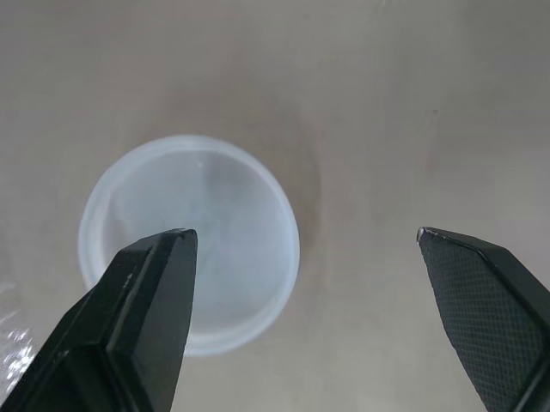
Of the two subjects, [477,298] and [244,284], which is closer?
[477,298]

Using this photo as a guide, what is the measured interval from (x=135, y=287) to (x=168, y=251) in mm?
13

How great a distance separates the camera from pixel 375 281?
0.115m

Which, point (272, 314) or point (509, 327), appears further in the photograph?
point (272, 314)

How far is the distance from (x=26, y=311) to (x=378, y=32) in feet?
0.497

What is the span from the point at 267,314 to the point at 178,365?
0.041m

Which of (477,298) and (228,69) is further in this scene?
(228,69)

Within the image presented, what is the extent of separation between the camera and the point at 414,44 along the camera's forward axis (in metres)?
0.110

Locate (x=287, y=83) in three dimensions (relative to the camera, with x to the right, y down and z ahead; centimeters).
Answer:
(0.4, -4.0, 11.0)

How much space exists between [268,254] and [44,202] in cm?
7.6

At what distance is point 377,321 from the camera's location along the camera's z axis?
4.54 inches

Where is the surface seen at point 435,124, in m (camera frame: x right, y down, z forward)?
(0.053, -0.028, 0.112)

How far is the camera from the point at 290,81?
110 millimetres

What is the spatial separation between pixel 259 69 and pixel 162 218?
5.8 centimetres

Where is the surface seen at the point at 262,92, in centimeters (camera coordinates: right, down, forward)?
(-0.5, -3.7, 11.0)

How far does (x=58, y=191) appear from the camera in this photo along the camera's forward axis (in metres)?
0.110

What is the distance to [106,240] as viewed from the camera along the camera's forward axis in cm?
11.0

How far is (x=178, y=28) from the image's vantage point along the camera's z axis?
10.8 centimetres

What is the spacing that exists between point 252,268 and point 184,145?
4.6 cm

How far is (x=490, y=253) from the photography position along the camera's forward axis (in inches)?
2.83

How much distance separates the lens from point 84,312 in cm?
5.7
